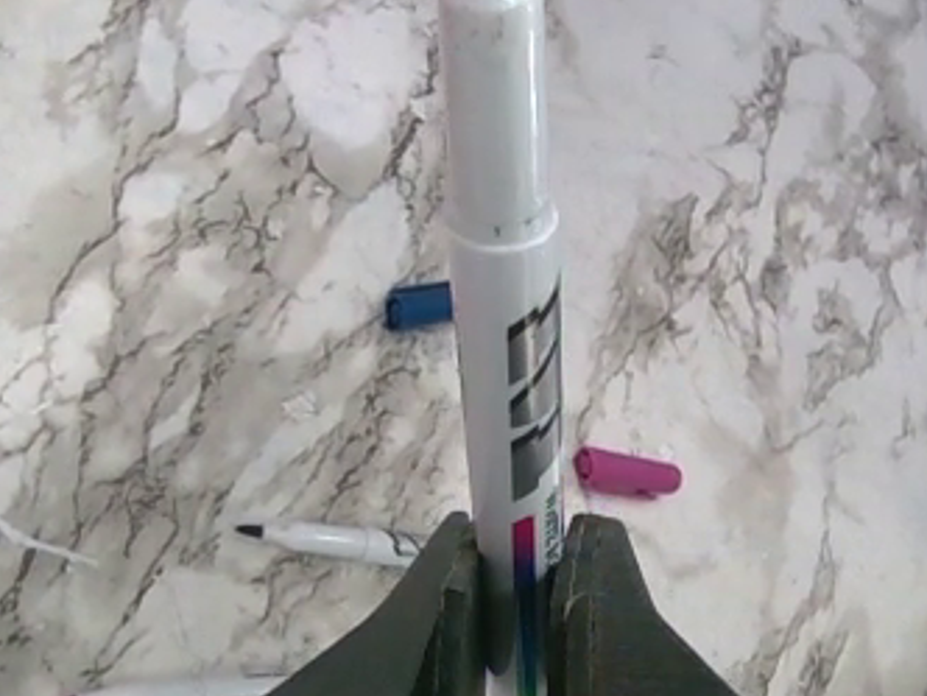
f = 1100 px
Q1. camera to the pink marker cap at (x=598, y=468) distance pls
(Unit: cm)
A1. 36.6cm

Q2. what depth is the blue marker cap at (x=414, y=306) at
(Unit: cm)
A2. 33.9cm

